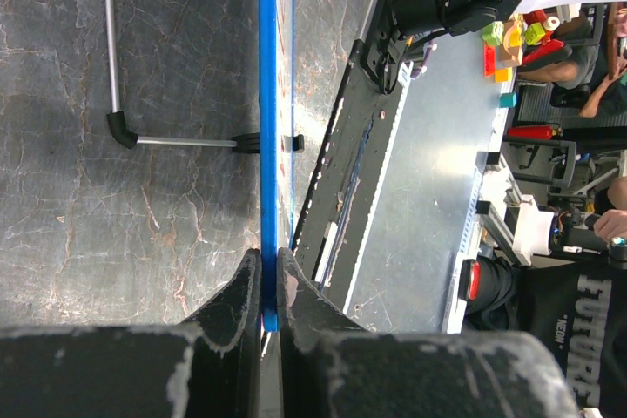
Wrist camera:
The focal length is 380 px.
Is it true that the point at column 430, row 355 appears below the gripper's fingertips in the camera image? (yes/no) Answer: yes
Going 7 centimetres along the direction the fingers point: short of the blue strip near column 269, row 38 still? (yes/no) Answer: no
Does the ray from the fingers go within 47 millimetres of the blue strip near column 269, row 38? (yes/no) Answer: no
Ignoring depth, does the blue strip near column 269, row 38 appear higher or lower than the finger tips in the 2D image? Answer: higher
